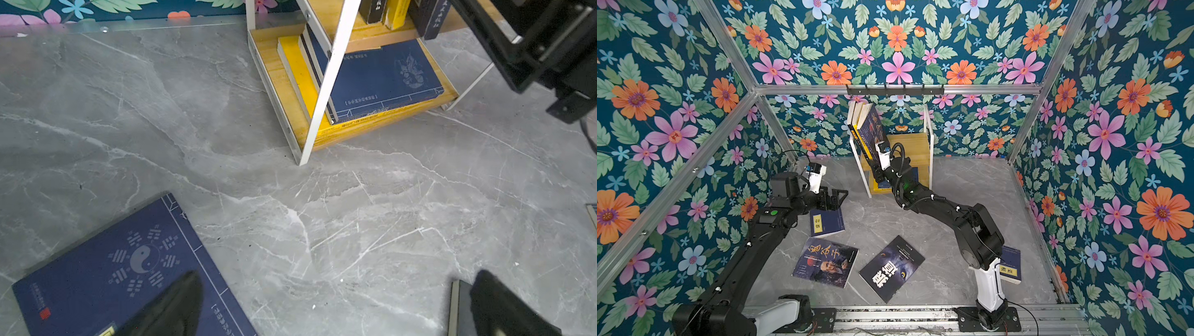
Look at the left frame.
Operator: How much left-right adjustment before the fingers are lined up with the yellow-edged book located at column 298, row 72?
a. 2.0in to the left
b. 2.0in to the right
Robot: a.
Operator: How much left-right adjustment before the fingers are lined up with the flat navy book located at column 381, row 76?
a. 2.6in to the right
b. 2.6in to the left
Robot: a.
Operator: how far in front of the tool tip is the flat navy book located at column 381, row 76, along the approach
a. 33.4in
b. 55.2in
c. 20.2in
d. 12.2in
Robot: d.
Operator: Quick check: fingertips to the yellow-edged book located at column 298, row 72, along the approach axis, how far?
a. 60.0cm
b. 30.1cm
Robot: b.
